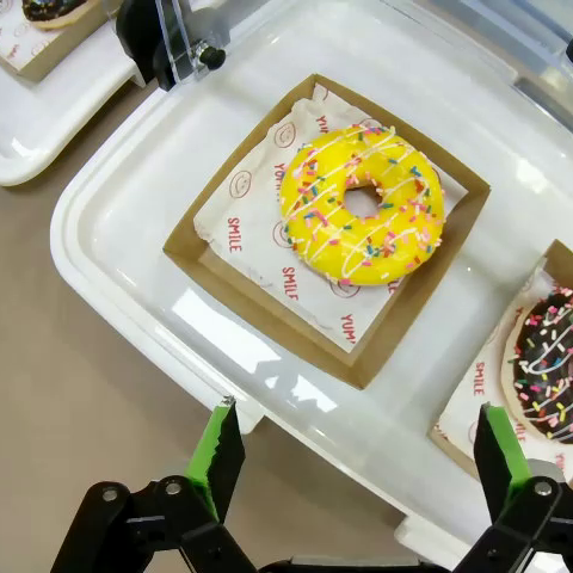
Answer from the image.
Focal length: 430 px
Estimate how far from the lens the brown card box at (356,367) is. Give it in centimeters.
23.3cm
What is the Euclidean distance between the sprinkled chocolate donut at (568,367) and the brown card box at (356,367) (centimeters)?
12.5cm
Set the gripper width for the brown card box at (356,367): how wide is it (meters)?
0.136m
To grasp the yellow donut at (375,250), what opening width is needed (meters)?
0.090m
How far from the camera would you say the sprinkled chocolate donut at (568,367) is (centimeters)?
22.8cm
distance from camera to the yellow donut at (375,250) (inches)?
8.8in
